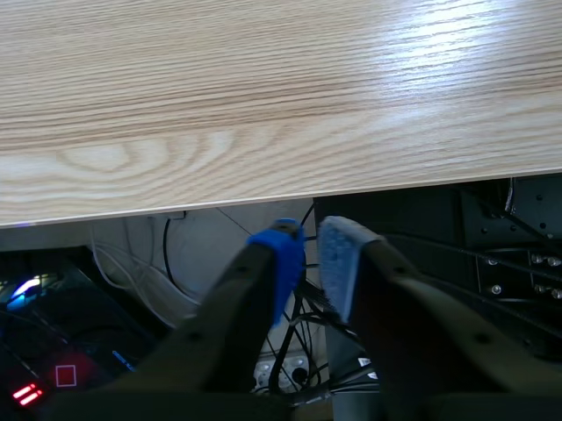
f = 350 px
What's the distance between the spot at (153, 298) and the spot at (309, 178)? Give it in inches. Around 35.6in, point to point.
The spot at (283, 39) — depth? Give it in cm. That's 16.5cm.
